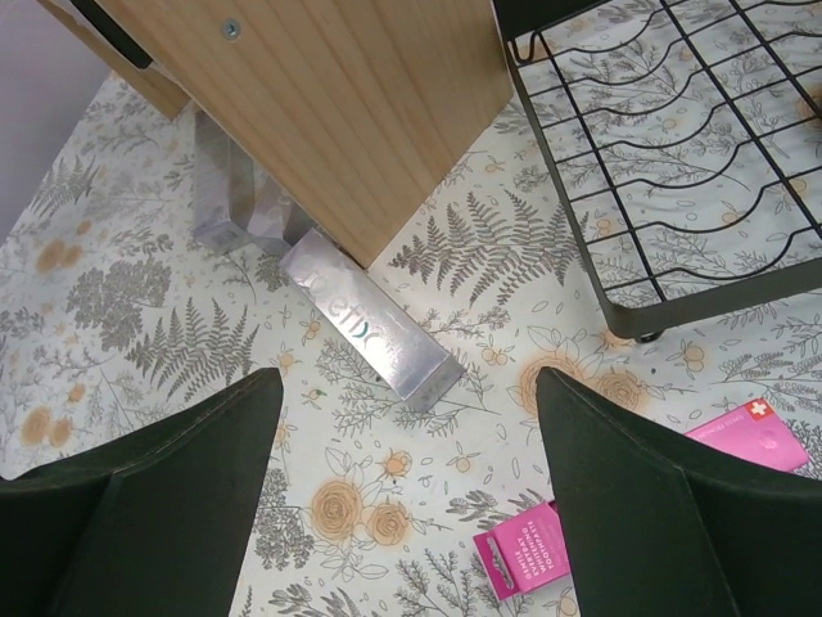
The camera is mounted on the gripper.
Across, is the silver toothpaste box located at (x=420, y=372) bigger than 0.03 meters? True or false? true
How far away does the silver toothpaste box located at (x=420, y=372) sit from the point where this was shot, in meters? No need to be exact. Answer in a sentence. From where the picture was taken, the silver toothpaste box located at (x=420, y=372) is about 0.33 meters away.
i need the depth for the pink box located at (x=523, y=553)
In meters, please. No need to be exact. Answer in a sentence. Looking through the camera, the pink box located at (x=523, y=553) is about 0.27 meters away.
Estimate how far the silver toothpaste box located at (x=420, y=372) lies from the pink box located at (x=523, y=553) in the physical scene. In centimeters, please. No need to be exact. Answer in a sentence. A string stretched from the pink box located at (x=523, y=553) to the silver toothpaste box located at (x=420, y=372) would measure 12 centimeters.
